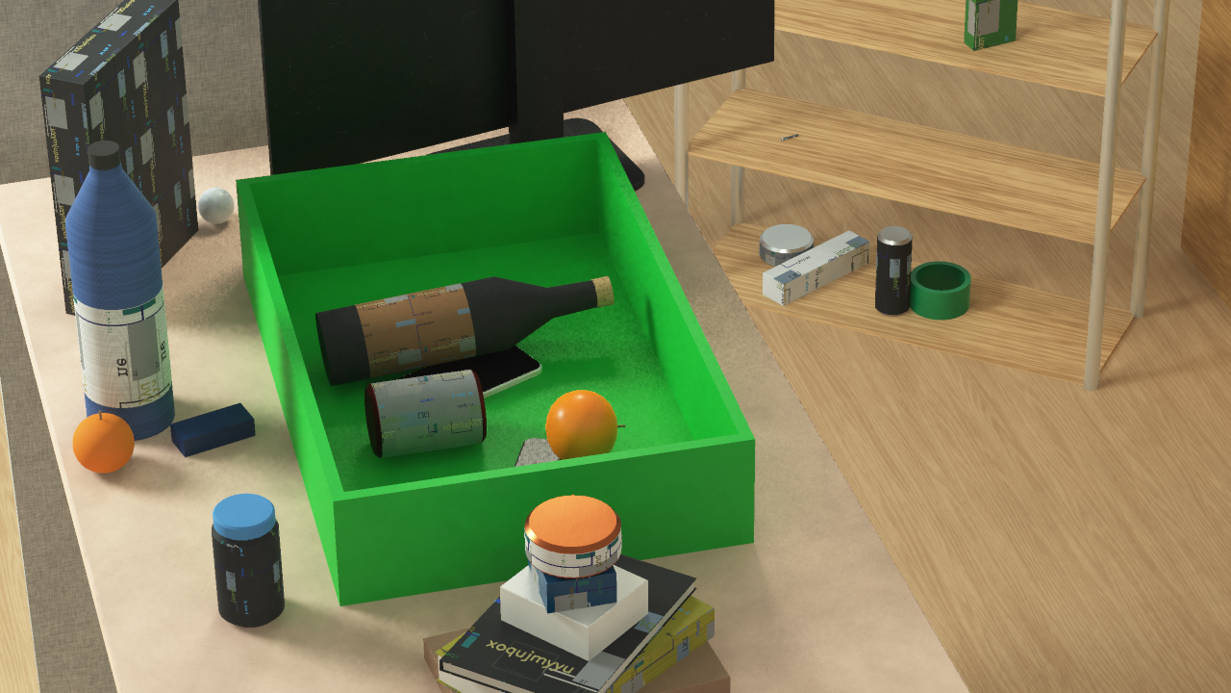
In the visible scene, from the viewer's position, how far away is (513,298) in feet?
11.80

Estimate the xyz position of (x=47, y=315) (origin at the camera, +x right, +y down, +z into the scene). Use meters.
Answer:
(-0.598, -0.033, 3.733)

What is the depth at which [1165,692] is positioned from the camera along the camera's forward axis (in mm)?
4657

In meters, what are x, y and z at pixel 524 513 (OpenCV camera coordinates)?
(-0.085, 0.155, 3.297)

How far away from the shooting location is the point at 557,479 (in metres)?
3.29

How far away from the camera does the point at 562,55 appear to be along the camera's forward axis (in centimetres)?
389.7

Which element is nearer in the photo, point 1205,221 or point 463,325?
point 463,325

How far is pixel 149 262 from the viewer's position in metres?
3.44

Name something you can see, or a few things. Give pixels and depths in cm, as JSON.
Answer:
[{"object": "bottle", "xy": [119, 297], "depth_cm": 344.4}, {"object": "ball", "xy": [215, 205], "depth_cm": 385.9}]

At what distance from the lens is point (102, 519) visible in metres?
3.42

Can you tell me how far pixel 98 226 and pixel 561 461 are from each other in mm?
513

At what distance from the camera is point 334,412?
356.9cm

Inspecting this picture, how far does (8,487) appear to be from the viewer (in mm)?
5078

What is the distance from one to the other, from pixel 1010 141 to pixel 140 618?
287.0cm

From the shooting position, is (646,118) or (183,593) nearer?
(183,593)

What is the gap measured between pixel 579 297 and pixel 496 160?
0.759ft

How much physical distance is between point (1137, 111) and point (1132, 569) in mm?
1295

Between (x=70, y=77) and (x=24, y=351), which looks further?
(x=24, y=351)
